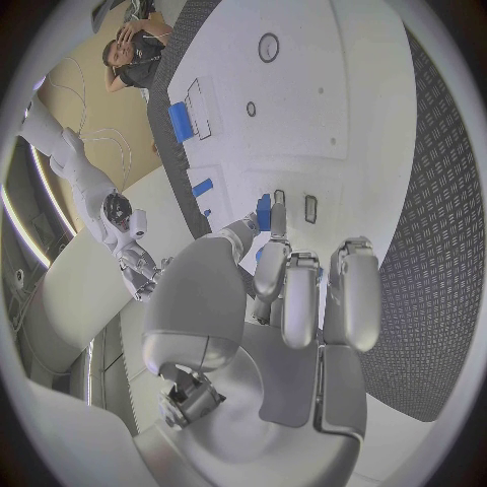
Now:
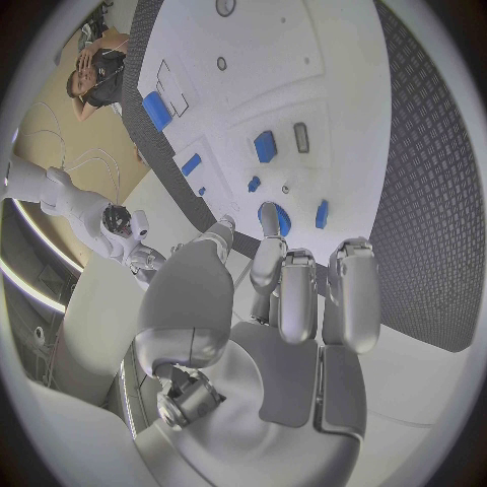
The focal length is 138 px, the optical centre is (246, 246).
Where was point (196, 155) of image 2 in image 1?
[209, 180]
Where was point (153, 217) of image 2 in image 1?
[155, 212]
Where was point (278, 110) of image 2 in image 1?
[294, 175]
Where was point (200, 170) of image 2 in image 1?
[209, 195]
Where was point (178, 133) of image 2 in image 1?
[196, 151]
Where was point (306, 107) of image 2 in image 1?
[321, 183]
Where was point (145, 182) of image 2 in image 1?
[155, 174]
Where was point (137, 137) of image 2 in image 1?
[157, 134]
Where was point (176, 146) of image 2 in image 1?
[191, 161]
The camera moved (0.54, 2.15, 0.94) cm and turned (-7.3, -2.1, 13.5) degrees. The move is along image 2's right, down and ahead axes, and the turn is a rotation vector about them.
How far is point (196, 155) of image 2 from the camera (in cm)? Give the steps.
In image 1: (209, 180)
Lens distortion: too large to triangulate
Depth by eye ~ 20.8 cm
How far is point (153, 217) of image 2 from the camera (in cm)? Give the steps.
In image 1: (155, 212)
Lens distortion: too large to triangulate
Depth by eye ~ 117.2 cm
